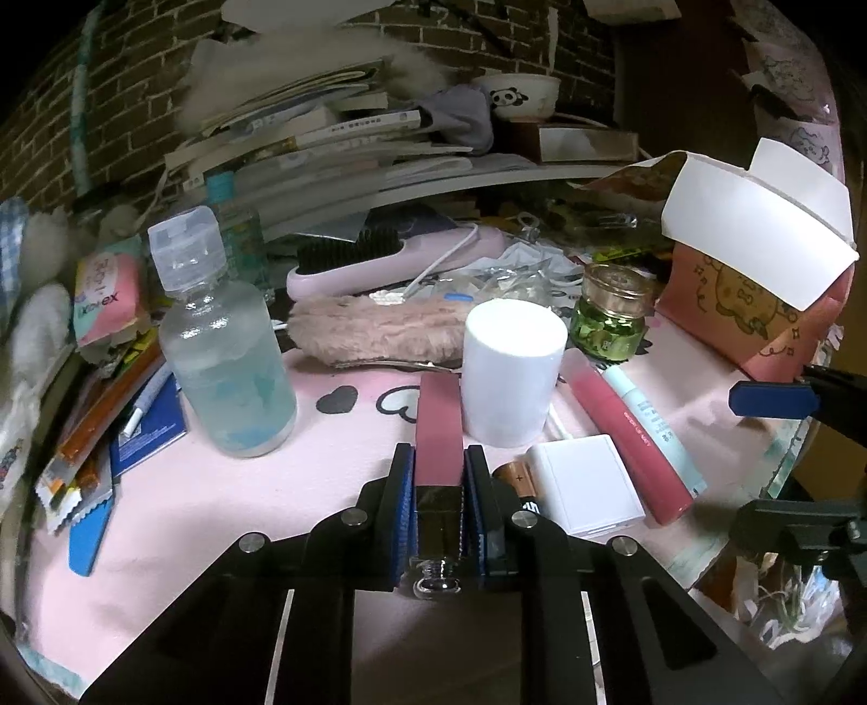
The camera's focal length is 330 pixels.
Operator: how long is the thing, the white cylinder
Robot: 61mm
